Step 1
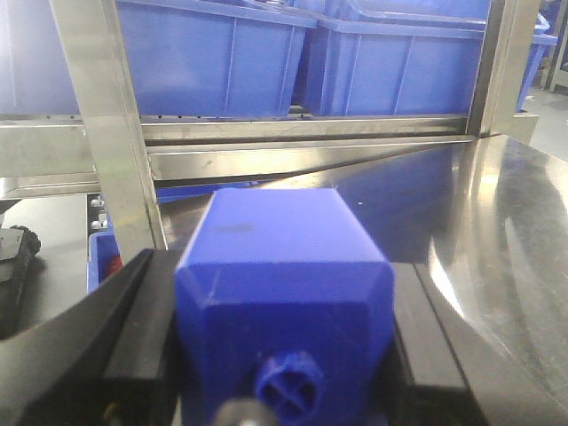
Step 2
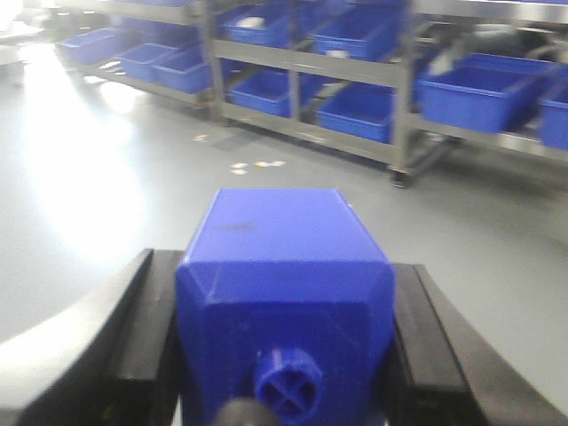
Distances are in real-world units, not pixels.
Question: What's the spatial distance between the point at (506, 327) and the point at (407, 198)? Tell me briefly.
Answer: 69.7 cm or so.

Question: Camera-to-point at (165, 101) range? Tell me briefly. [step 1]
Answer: Approximately 66.2 cm.

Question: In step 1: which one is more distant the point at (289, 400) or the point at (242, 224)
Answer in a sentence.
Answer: The point at (242, 224) lies farther out.

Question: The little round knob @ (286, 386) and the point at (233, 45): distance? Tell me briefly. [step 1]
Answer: Around 64.7 cm, point to point.

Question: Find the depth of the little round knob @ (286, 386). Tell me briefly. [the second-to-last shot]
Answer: 7.7 cm.

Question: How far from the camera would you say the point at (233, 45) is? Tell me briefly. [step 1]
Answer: Maybe 66.7 cm.

